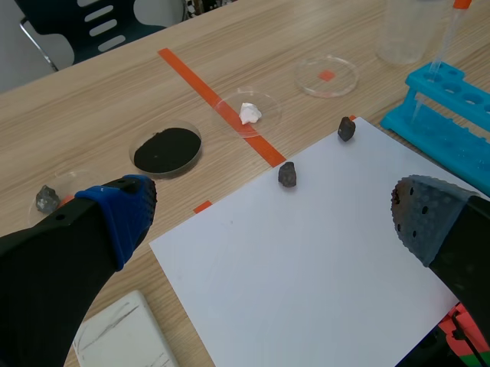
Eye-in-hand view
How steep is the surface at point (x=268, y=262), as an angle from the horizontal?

About 0°

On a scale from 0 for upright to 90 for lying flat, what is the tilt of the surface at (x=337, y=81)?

About 90°

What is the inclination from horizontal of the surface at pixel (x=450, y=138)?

About 0°

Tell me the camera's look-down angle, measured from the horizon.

About 53°

